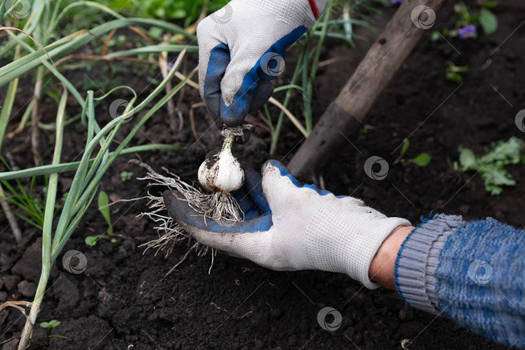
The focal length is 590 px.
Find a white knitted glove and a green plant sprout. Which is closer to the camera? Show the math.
White knitted glove: at (293, 227), depth ~ 45.6 cm
Green plant sprout: at (493, 163), depth ~ 65.0 cm
Comparison: 45.6 < 65.0
Closer to the camera: white knitted glove
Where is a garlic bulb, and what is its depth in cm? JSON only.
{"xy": [221, 170], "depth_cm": 49.0}
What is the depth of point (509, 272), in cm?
37.4
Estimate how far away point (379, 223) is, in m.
0.431
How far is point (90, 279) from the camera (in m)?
0.515
